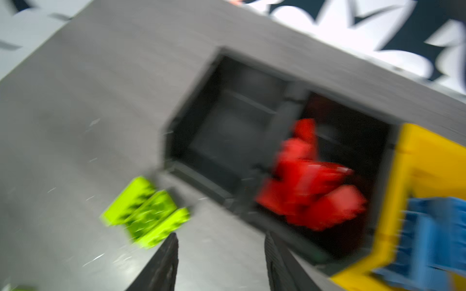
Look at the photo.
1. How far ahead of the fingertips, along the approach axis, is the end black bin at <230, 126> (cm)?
19.7 centimetres
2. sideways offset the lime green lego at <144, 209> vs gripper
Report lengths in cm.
left 11.3 centimetres
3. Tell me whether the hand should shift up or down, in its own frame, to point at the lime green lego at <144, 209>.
down
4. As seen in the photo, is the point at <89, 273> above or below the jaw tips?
below
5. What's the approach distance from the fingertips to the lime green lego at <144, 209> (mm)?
101 millimetres
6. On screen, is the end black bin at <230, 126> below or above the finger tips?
above
